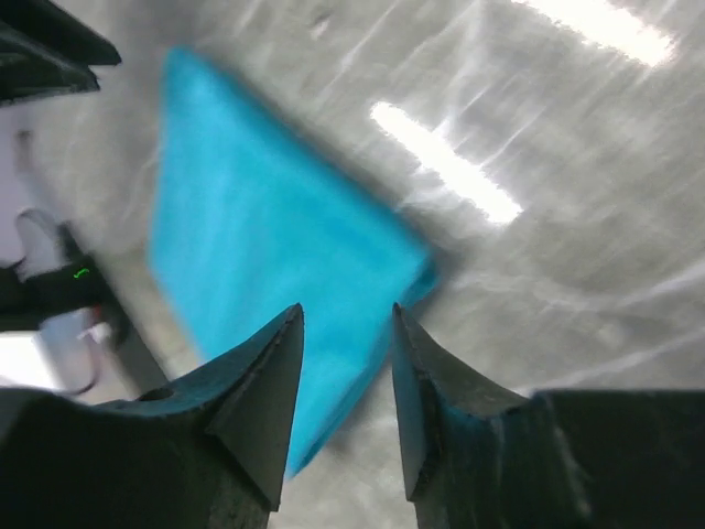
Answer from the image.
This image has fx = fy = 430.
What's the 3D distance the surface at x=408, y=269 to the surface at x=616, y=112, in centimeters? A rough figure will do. approx 10 cm
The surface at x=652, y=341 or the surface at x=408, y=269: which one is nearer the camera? It's the surface at x=652, y=341.
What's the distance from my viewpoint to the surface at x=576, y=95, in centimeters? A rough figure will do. Close to 15 cm.
